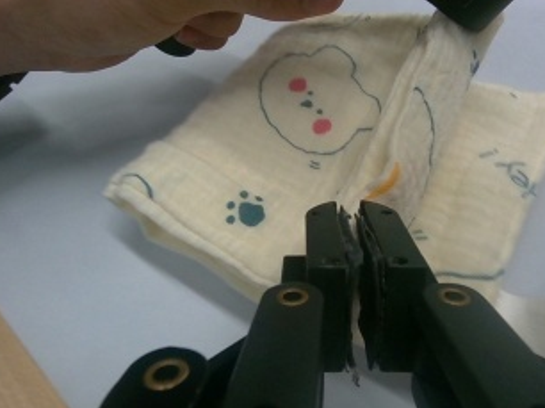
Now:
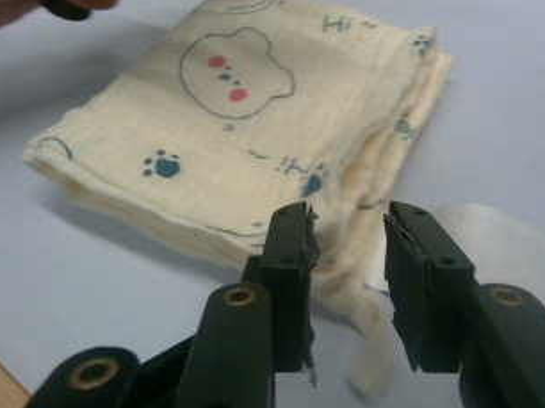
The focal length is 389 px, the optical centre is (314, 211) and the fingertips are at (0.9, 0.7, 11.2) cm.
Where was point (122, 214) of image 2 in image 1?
[207, 261]
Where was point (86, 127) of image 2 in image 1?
[167, 162]
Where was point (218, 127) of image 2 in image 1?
[303, 164]
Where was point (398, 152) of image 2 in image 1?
[516, 210]
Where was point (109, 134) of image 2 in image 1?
[190, 171]
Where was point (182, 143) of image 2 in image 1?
[266, 183]
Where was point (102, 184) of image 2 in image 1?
[183, 229]
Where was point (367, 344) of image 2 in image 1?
out of view
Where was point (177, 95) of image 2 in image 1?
[258, 125]
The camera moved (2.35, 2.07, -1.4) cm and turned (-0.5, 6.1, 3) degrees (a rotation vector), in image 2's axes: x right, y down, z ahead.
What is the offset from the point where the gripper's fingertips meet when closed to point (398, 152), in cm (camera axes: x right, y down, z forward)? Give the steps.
In image 1: (516, 210)
Lens distortion: small
With the camera's turn undone = (516, 210) rotated by (0.5, -6.1, -3) degrees = (466, 198)
Disparity in x = 466 - 398 = 68 px
Pixels from centre = 466 - 314 = 152 px
Depth = (focal length * move right - pixels from centre * move ahead) / disparity = (389 * 2.35 - 152 * (-1.4)) / 68 = (914.15 - (-212.8)) / 68 = 1126.95 / 68 = 16.6 cm
Right of the camera = (x - centre x) * depth / focal length = (398 - 314) * 16.6 / 389 = 3.6 cm
Down from the camera = (y - centre y) * depth / focal length = (152 - 211) * 16.6 / 389 = -2.5 cm
Offset = (right, down, depth) - fingertips = (3.6, -2.5, 16.6) - (0.9, 0.7, 11.2) = (2.7, -3.2, 5.4) cm
Between the fingers? no
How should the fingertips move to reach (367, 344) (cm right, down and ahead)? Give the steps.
In image 1: out of view, so can't triangulate
Estimated depth ≈ 13.1 cm
Right of the camera = (x - centre x) * depth / focal length = (367 - 314) * 13.1 / 389 = 1.8 cm
Down from the camera = (y - centre y) * depth / focal length = (344 - 211) * 13.1 / 389 = 4.5 cm
Offset = (right, down, depth) - fingertips = (1.8, 4.5, 13.1) - (0.9, 0.7, 11.2) = (0.9, 3.8, 1.9) cm
Between the fingers? no
